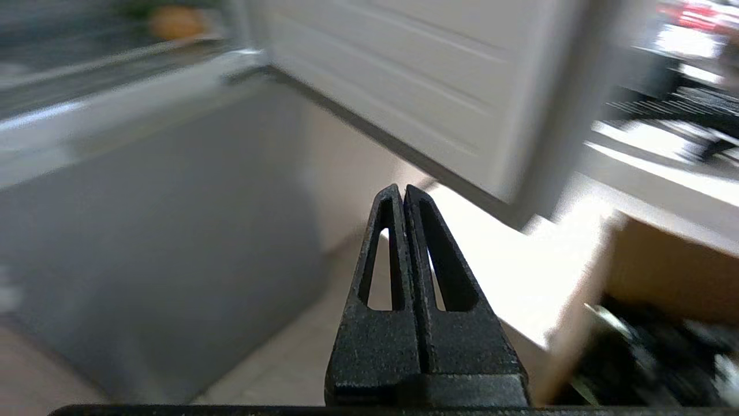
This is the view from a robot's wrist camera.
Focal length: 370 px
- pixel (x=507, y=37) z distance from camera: 32.7 centimeters
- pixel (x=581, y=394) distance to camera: 91.5 centimeters
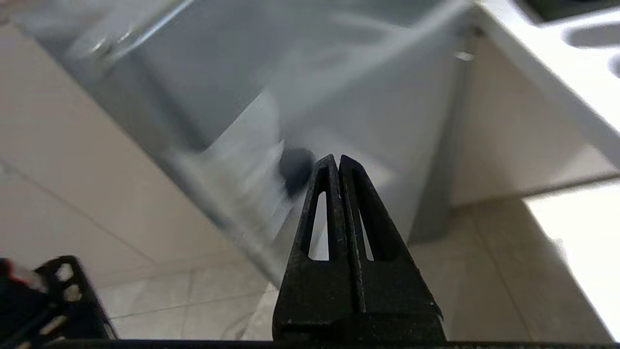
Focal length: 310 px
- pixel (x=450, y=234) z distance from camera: 110.8 centimeters
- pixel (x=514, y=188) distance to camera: 102.7 centimeters
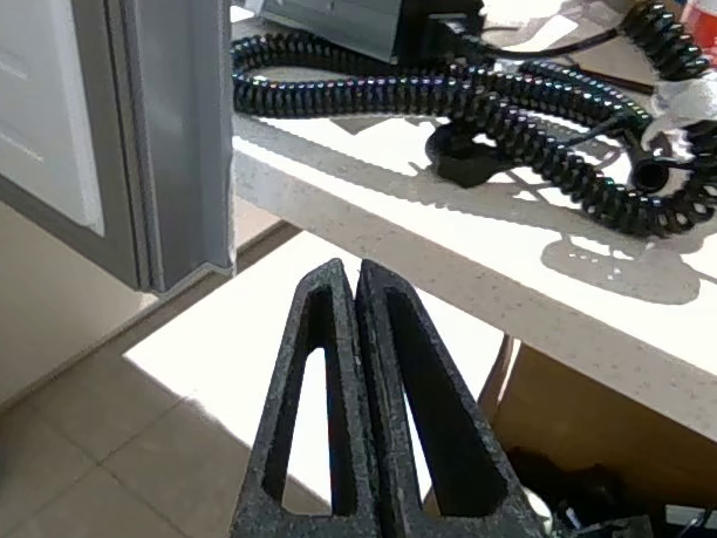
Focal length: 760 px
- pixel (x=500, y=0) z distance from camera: 67.9 centimeters
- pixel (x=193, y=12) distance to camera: 36.8 centimeters
